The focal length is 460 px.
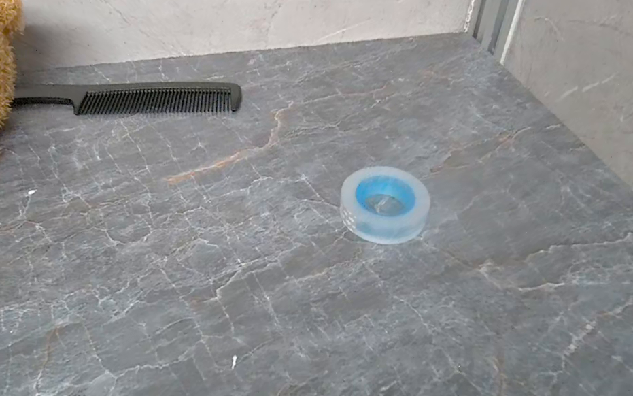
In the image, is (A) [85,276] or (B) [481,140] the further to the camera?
(B) [481,140]

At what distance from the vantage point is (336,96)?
0.369 meters

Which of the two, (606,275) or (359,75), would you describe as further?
(359,75)

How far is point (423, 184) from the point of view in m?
0.274

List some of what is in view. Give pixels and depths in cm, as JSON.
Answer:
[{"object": "comb", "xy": [160, 98], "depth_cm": 35.5}]

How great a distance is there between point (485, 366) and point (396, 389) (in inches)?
1.68

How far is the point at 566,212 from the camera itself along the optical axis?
0.910 feet

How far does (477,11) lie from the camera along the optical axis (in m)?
0.481

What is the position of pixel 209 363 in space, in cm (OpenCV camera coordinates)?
(-4.9, 7.0, 19.9)

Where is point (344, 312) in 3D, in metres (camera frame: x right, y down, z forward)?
(0.013, 0.053, 0.221)

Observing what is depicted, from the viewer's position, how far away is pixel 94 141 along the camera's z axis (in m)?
0.318

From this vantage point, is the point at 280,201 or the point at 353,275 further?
the point at 280,201

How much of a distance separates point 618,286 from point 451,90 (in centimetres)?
19.7

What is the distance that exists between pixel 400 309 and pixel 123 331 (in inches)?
5.26

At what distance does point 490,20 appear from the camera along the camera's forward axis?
0.473 metres

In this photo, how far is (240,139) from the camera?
325 mm

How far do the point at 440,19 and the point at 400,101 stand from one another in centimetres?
16.0

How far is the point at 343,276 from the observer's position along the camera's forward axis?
0.237 m
